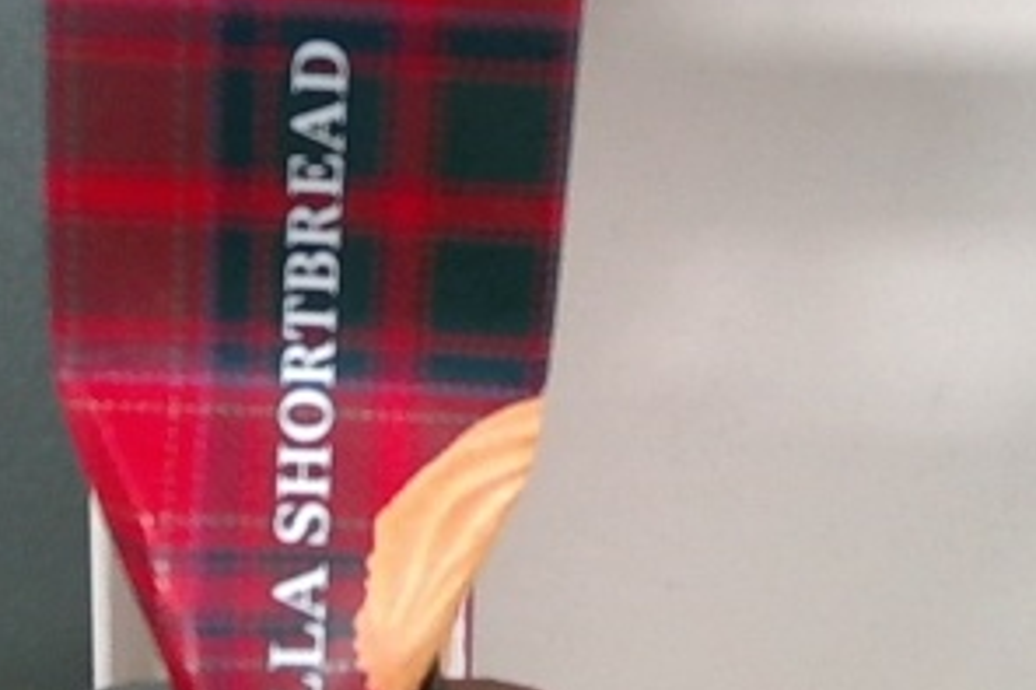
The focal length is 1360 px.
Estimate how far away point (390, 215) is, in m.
0.110
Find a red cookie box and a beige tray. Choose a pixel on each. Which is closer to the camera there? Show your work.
Red cookie box: at (320, 194), depth ≈ 10.9 cm
Beige tray: at (1034, 194), depth ≈ 24.1 cm
Comparison: 10.9 < 24.1
Answer: red cookie box
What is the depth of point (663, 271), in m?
0.240
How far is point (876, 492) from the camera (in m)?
0.249
